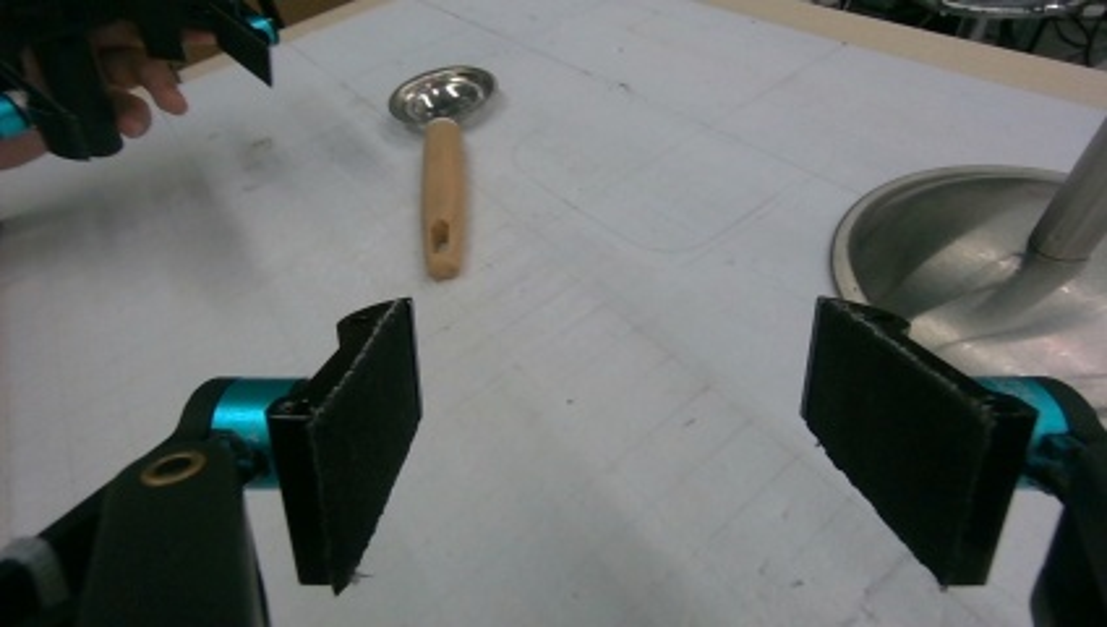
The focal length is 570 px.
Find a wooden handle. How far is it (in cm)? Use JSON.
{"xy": [445, 158], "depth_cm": 31.4}
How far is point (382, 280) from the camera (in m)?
0.280
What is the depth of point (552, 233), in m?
0.284
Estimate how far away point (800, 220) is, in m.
0.263
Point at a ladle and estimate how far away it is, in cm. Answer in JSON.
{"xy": [447, 92], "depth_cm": 38.3}
